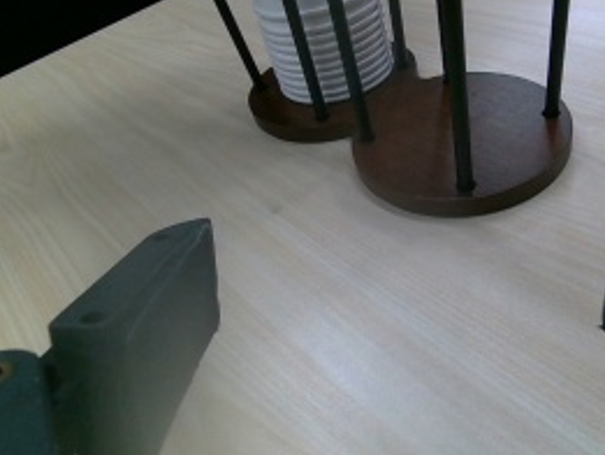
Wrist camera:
<question>Would you say the spot at pixel (x=385, y=393) is behind the spot at pixel (x=172, y=393), depth-wise, from the camera's view? Write 1 for yes and 0 for no.</question>
<answer>1</answer>
<question>Would you say the spot at pixel (x=232, y=286) is behind the spot at pixel (x=511, y=435), depth-wise, from the camera's view? Write 1 for yes and 0 for no.</question>
<answer>1</answer>
<question>Would you say the spot at pixel (x=133, y=309) is behind the spot at pixel (x=135, y=29), depth-wise, from the camera's view? Write 1 for yes and 0 for no.</question>
<answer>0</answer>
<question>What distance is the spot at pixel (x=154, y=256) from the camera at in centimeters? Roughly is fine. Spell it out.</question>
<answer>Nine centimetres</answer>
<question>Any idea how far the spot at pixel (x=385, y=393) is from the spot at pixel (x=154, y=256) in centimeters? Roughly is fine. Spell it out.</question>
<answer>Eleven centimetres</answer>
